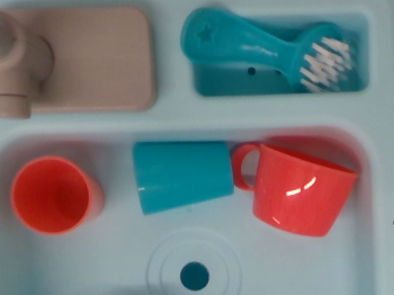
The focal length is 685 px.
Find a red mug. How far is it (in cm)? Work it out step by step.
Location: (301, 187)
Opposite edges: (277, 228), (299, 154)
Size in the image = sqrt((299 - 277)**2 + (228 - 154)**2) = 77 px
Physical size ~ 4.4 cm
Depth = focal length * physical size / size in the image = 685 * 4.4 / 77 = 39.1 cm
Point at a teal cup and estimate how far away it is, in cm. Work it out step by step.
Location: (182, 176)
Opposite edges: (136, 179), (230, 165)
Size in the image = sqrt((230 - 136)**2 + (179 - 165)**2) = 95 px
Physical size ~ 5.3 cm
Depth = focal length * physical size / size in the image = 685 * 5.3 / 95 = 38.2 cm
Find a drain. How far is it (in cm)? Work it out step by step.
Location: (195, 276)
Opposite edges: (184, 265), (205, 286)
Size in the image = sqrt((205 - 184)**2 + (286 - 265)**2) = 30 px
Physical size ~ 1.8 cm
Depth = focal length * physical size / size in the image = 685 * 1.8 / 30 = 41.1 cm
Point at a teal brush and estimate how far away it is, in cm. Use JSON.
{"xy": [264, 47], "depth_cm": 36.2}
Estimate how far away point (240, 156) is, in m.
0.408
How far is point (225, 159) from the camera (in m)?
0.390
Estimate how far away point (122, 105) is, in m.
0.339
